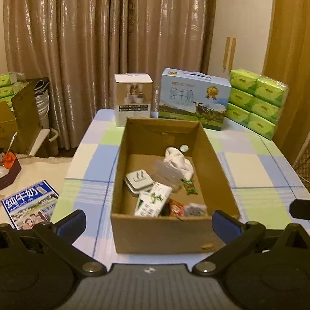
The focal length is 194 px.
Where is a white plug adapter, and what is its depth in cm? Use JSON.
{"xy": [137, 181], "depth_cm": 47.8}
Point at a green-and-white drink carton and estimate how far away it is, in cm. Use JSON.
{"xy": [153, 200], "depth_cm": 39.5}
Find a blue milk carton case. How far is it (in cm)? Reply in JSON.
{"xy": [193, 98], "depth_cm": 71.0}
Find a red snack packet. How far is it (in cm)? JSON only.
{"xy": [177, 207], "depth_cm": 43.4}
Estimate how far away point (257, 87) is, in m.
0.680
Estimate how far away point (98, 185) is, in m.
0.499
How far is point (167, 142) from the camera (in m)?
0.578
